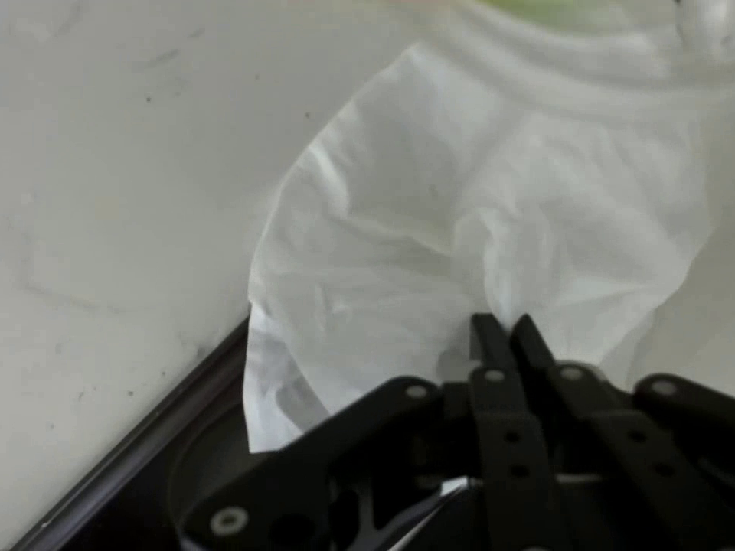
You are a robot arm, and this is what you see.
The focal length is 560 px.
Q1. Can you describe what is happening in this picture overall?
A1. A black robotic gripper is pinching a thin, crumpled white sheet that looks like tissue or soft paper. The sheet lies over a pale, slightly marked surface and the edge of a dark object at the lower left. At the top right there is a blurry, pale curved shape with a bit of green near it.

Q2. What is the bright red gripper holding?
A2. The gripper is black; it holds a thin white sheet.

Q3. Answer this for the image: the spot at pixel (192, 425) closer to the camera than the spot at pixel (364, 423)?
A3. Nope

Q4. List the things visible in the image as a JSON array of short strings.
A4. ["black gripper", "crumpled white sheet", "pale surface with small marks", "dark object with a raised edge", "blurry pale curved object", "green patch"]

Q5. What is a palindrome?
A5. A palindrome is a word or phrase that reads the same forwards and backwards, such as "level".

